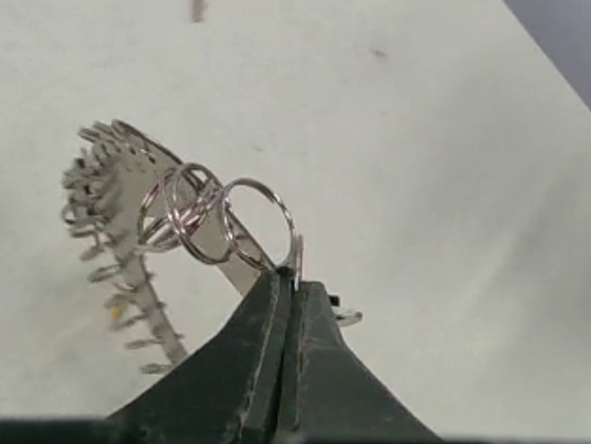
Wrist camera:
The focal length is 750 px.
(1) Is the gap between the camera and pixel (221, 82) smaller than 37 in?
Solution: yes
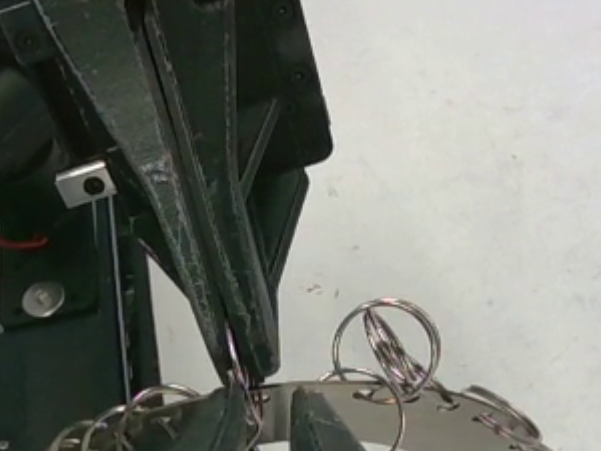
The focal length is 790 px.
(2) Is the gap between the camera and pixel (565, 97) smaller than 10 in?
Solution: no
